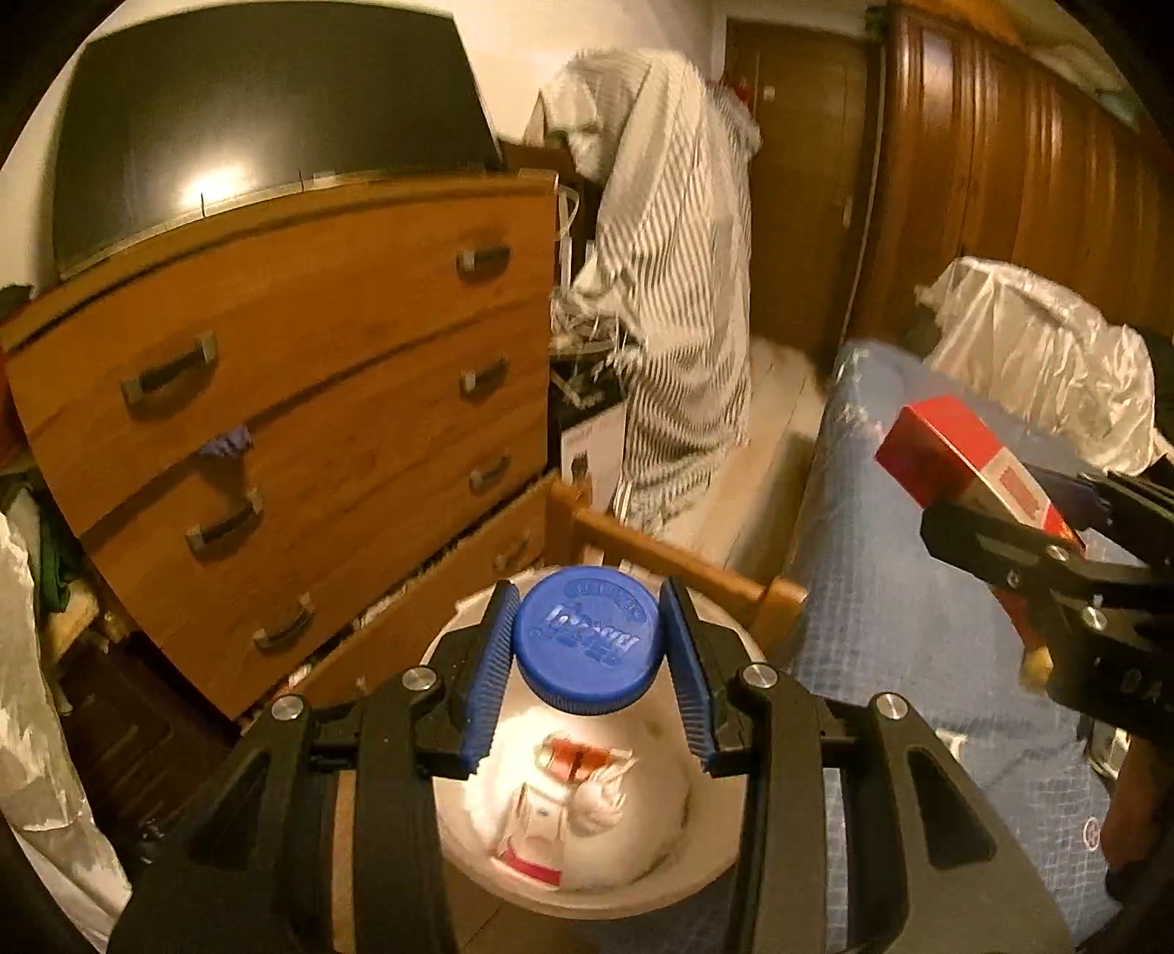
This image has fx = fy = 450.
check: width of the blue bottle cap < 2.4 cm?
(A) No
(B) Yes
A
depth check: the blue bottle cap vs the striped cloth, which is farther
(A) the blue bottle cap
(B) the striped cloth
B
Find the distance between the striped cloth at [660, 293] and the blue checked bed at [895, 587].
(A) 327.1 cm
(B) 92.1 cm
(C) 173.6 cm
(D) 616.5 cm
B
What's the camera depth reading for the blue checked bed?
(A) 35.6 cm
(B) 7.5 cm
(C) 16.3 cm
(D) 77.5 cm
A
